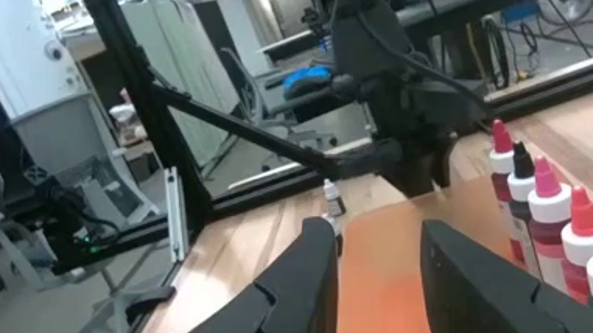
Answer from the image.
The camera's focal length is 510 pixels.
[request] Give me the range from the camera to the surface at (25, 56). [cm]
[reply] 385.5 centimetres
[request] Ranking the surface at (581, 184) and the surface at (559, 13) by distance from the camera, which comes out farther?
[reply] The surface at (559, 13)
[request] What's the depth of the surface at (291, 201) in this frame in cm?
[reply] 77.6 centimetres
